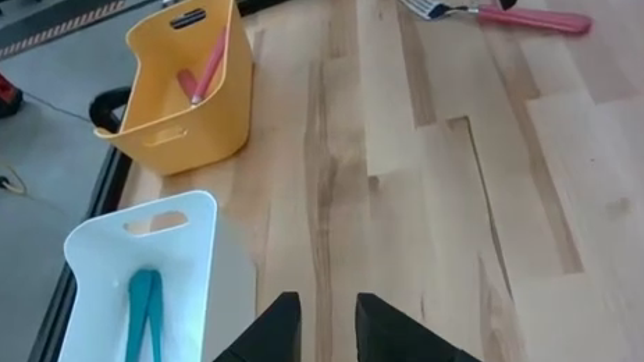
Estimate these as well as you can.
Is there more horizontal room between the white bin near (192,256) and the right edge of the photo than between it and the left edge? yes
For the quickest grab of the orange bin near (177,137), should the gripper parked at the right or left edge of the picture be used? left
